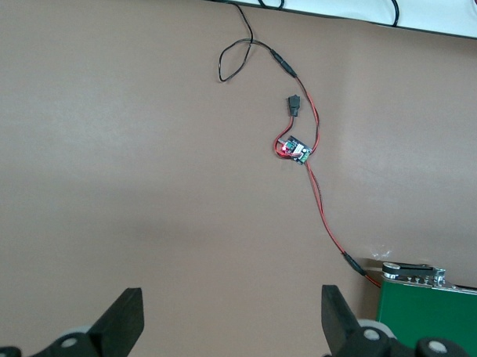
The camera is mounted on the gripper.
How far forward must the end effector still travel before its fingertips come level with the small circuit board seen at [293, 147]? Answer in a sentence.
Depth-wise, along the approach, the small circuit board seen at [293, 147] lies in front of the fingers by 41.1 centimeters.
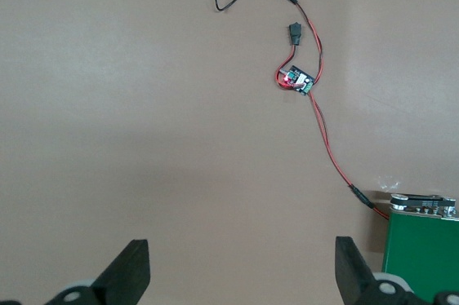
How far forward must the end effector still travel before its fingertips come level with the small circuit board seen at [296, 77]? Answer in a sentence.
Depth-wise, along the approach, the small circuit board seen at [296, 77] lies in front of the fingers by 41.4 centimeters.
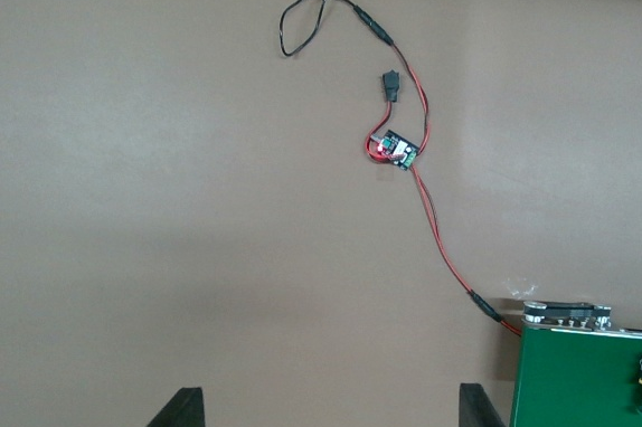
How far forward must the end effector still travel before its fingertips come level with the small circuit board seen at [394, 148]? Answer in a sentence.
Depth-wise, along the approach, the small circuit board seen at [394, 148] lies in front of the fingers by 41.8 centimeters.
